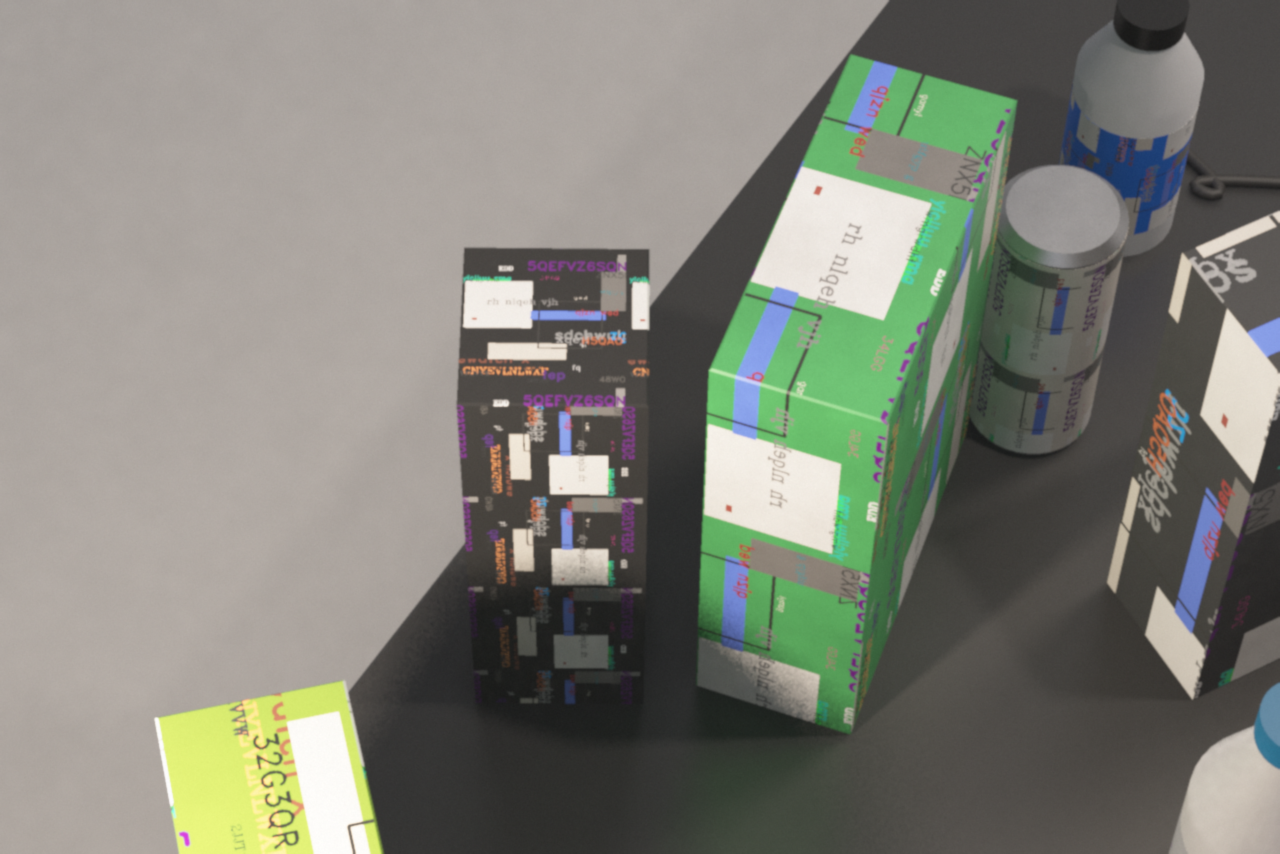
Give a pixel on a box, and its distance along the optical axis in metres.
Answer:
(847, 389), 1.131 metres

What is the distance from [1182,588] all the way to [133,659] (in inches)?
39.14

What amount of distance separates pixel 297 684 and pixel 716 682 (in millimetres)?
834

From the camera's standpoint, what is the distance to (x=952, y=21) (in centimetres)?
152.2

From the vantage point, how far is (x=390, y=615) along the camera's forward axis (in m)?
2.12

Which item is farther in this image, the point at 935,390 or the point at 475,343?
the point at 935,390

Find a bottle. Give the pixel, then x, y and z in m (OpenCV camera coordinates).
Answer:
[1137,112], at (0.209, -0.132, 1.364)

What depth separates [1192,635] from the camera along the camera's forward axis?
128.1cm

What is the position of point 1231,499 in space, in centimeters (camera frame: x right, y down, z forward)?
(21.9, 2.7, 120.3)

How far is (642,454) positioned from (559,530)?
0.06 m

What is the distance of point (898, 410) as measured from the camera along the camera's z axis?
1.14 metres

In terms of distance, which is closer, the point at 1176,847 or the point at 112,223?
the point at 1176,847

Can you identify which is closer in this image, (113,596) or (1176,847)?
(1176,847)

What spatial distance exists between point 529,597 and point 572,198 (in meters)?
1.12

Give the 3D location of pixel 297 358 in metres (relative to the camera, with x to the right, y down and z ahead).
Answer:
(-0.237, -0.047, 2.247)

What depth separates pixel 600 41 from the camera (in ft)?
7.95

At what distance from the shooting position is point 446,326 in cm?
226.4

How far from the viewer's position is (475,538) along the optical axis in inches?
47.49

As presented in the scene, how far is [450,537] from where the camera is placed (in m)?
2.16
